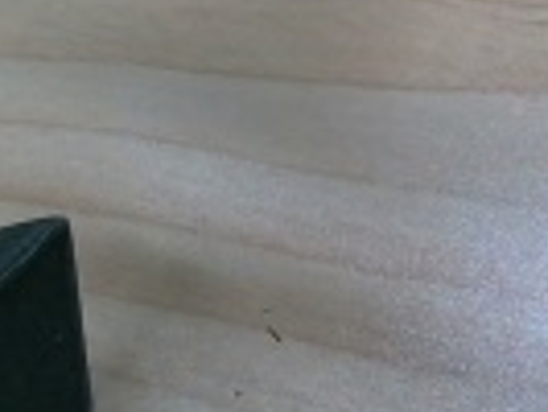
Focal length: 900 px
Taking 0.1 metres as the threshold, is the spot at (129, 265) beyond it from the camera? no
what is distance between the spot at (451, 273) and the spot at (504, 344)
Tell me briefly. ~0.006 metres
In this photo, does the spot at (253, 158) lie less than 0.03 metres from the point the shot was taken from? no
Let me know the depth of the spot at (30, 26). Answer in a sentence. That's 0.076 metres.
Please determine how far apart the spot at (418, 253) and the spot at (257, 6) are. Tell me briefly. About 0.026 metres apart.
